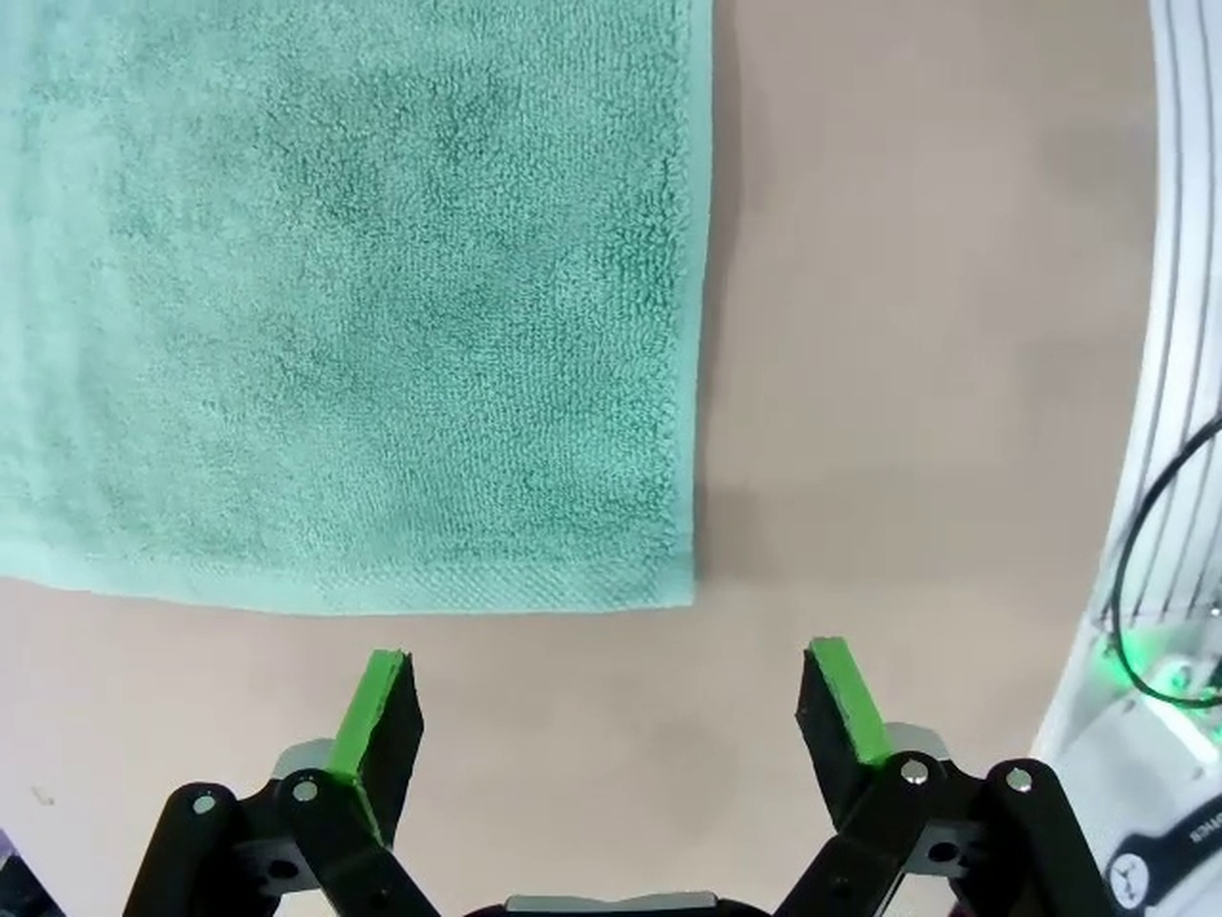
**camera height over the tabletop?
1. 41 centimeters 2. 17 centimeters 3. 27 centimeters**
2

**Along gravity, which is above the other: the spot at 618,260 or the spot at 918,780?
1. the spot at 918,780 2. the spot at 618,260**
1

